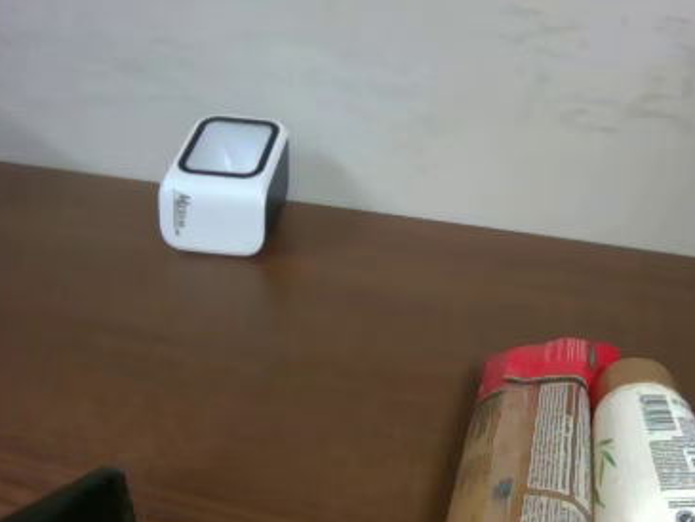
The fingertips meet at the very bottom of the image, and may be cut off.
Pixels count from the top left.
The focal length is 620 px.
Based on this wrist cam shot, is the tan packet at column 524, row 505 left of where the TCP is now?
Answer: nope
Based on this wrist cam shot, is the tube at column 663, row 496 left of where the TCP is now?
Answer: nope
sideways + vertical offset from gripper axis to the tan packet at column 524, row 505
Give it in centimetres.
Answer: right: 4 centimetres, down: 12 centimetres
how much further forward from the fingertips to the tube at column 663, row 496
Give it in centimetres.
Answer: 11 centimetres
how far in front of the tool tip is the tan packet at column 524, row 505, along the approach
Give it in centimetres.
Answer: 12 centimetres
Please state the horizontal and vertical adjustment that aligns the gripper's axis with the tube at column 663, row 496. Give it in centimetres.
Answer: right: 9 centimetres, down: 11 centimetres
